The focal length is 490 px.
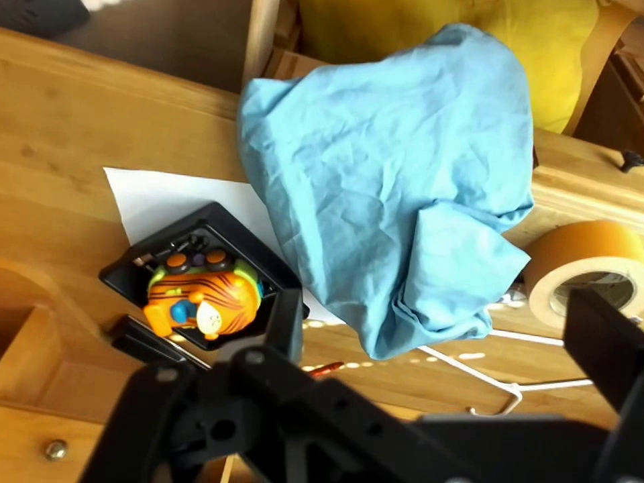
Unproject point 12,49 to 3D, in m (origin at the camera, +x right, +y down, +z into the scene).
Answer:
(-0.248, -0.154, 0.409)

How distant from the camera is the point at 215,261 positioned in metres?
0.518

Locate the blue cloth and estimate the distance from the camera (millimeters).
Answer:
(392, 168), 408 millimeters

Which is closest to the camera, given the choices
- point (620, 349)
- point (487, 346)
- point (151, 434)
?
point (151, 434)

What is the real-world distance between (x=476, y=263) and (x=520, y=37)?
11.28 inches

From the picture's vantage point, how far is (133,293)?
55.2cm

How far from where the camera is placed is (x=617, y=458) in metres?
0.073

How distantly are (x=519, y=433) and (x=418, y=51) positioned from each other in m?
0.404

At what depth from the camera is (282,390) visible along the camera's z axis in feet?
0.327

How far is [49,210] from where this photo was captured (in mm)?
534

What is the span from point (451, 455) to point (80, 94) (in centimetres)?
44.5

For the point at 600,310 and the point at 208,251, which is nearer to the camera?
the point at 600,310

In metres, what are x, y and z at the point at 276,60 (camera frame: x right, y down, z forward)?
(-0.051, -0.207, 0.566)

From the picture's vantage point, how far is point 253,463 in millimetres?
112

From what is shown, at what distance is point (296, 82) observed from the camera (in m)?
0.402

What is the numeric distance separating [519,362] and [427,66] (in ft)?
1.418

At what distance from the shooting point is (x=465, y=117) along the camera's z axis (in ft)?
1.414
